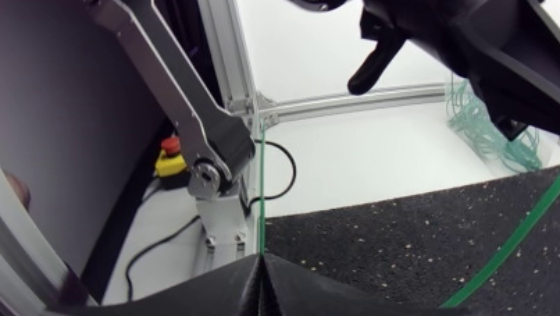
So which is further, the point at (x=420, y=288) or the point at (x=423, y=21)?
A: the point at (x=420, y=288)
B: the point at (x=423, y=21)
A
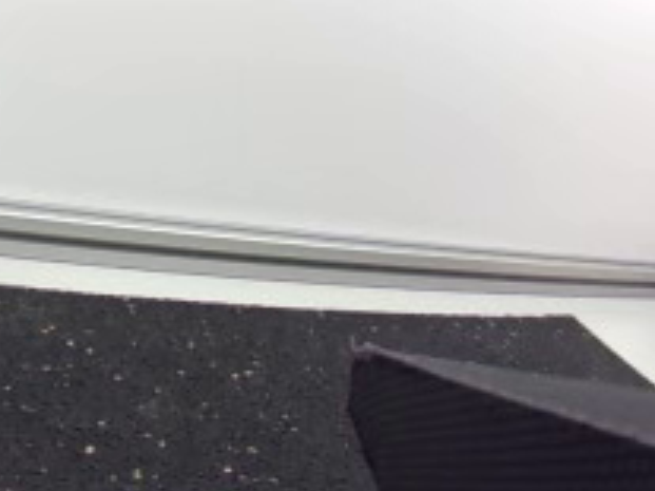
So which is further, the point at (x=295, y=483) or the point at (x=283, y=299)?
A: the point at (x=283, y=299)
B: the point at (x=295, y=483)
A
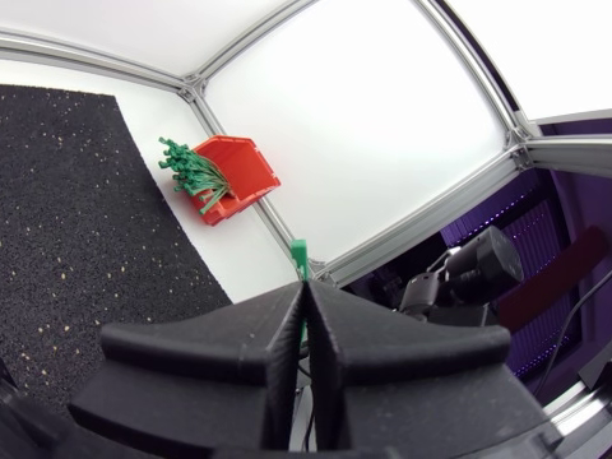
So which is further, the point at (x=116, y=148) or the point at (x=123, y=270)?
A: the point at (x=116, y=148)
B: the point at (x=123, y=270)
A
